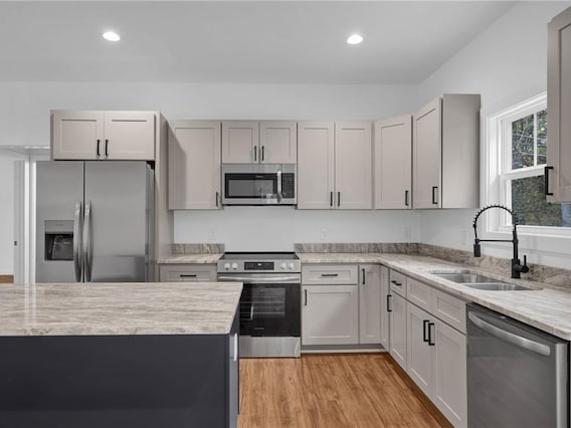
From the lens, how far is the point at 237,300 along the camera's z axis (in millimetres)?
1708

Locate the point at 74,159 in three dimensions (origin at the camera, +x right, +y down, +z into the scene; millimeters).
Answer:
(-1968, -512, 3326)

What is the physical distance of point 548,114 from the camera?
1.71 metres

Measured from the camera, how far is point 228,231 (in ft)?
13.1

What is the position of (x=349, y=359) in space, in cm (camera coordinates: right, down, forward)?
(59, 135, 339)

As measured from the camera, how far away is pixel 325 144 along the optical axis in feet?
12.2

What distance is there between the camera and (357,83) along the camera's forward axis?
403 centimetres

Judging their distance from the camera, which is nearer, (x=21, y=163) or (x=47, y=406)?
(x=47, y=406)

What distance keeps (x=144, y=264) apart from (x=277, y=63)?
2191 mm

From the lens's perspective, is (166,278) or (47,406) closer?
(47,406)

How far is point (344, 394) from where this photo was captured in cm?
271

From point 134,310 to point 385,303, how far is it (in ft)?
8.06

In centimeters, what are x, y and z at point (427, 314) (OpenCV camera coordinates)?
(96, 68, 249)

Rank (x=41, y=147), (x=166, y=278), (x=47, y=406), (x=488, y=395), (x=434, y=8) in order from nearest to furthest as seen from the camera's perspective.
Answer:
(x=47, y=406), (x=488, y=395), (x=434, y=8), (x=166, y=278), (x=41, y=147)

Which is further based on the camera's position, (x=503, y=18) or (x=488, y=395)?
(x=503, y=18)

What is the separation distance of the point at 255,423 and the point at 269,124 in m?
2.63

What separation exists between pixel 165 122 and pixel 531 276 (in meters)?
3.26

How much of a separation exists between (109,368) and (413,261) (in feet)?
8.60

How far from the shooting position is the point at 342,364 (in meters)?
3.27

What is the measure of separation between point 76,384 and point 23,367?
210 mm

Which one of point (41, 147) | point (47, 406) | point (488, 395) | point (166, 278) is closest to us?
point (47, 406)

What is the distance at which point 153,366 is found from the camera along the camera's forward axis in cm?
139

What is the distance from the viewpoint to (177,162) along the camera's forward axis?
3594 millimetres
